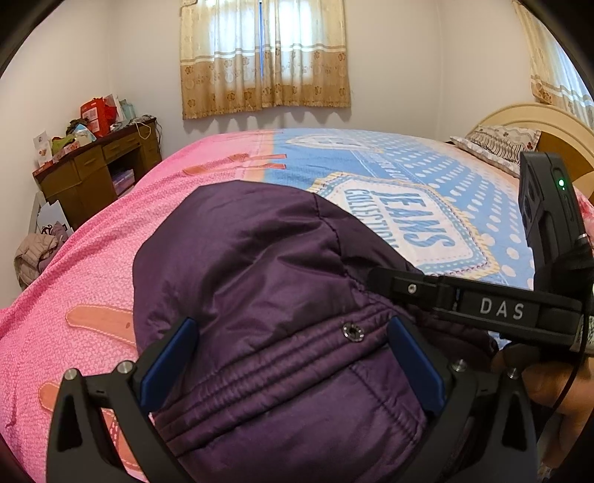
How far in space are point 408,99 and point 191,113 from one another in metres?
2.045

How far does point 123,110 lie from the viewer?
1414 millimetres

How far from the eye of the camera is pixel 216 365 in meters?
0.098

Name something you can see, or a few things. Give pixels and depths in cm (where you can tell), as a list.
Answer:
- pillow (498,145)
- brown desk (100,167)
- metal snap (353,331): 10.9 cm
- dark purple padded jacket (260,282): 12.2 cm

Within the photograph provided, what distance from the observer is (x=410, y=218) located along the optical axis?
34.4cm

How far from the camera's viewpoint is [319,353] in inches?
3.87

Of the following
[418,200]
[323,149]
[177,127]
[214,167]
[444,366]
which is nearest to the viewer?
[444,366]

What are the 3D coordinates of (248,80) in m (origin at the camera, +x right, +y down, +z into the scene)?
(-0.360, -1.487, 1.508)

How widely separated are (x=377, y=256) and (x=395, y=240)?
0.559 feet

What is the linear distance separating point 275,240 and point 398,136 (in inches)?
49.72

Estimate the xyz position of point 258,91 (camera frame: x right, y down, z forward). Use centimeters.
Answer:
(-27.5, -139.1, 157.8)

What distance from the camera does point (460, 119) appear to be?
1.406m

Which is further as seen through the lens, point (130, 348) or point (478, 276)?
point (478, 276)

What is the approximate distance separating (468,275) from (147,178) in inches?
31.78

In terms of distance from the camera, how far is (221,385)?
90 mm

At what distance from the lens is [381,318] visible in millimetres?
118

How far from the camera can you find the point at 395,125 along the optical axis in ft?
5.878

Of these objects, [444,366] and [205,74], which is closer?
[444,366]
